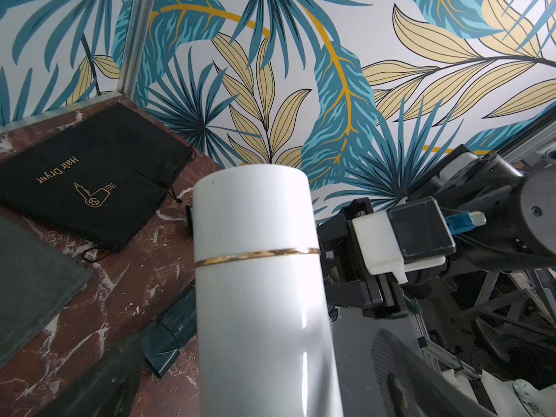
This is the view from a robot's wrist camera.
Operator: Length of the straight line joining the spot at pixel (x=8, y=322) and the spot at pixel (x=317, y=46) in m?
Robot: roughly 0.781 meters
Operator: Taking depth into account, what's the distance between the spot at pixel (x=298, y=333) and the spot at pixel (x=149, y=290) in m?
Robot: roughly 0.410 meters
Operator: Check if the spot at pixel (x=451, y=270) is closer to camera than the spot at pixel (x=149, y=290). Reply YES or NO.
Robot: YES
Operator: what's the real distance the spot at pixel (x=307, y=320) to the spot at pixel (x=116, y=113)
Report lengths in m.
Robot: roughly 0.733 meters
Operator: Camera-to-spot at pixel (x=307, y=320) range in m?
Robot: roughly 0.100 meters
